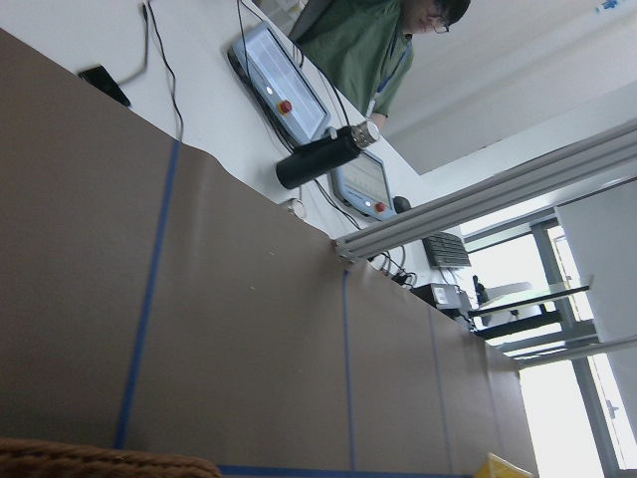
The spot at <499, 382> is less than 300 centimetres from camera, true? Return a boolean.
True
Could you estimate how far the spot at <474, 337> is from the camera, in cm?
Roughly 139.0 centimetres.
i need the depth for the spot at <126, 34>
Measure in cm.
About 75.0 centimetres from the camera.
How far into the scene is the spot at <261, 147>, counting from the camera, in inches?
About 37.9 inches.
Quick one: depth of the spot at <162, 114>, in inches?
29.9 inches from the camera.
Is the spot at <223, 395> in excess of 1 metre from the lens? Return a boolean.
False
